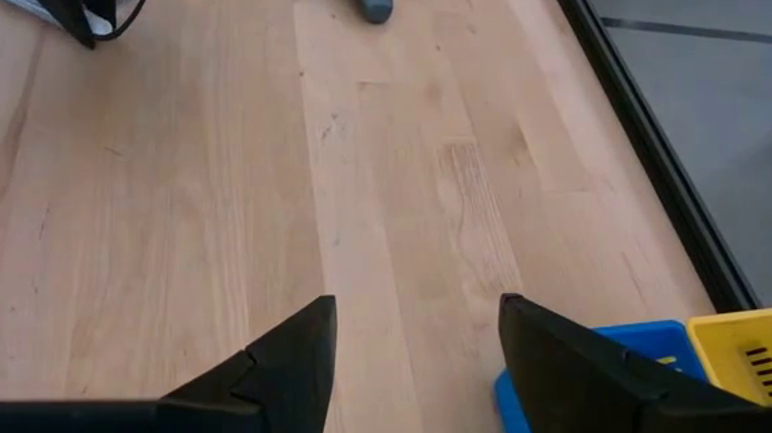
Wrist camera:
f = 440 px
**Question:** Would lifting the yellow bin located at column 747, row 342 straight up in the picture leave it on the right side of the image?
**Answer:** Yes.

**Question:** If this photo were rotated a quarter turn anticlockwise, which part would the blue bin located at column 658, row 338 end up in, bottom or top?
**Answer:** Top.

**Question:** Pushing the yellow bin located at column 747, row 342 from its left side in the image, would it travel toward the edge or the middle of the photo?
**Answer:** The edge.

